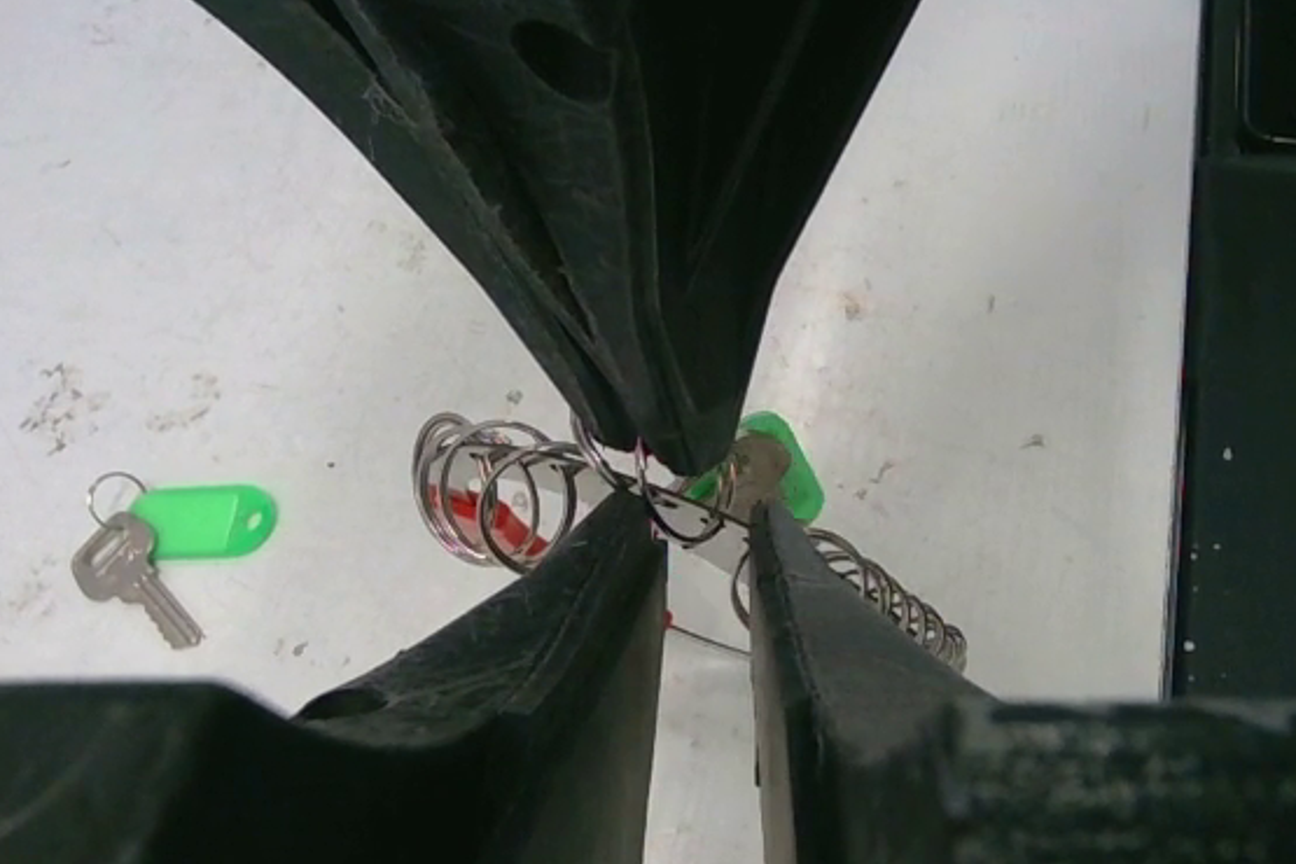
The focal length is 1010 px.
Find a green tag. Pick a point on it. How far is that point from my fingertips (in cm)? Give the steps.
Where the fingertips would meet: pixel (697, 515), depth ≈ 14.9 cm
Green tag: pixel (211, 521), depth ≈ 30.0 cm
Forward = object depth − fingertip depth = 30.0 − 14.9 = 15.1 cm
Right of the fingertips ≈ -15.0 cm
Down from the fingertips ≈ 1.9 cm
Straight-line distance = √(forward² + right² + down²) = √(15.1² + (-15.0)² + 1.9²) = 21.4 cm
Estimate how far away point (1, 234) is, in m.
0.385
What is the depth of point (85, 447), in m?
0.324
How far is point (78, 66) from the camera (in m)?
0.439
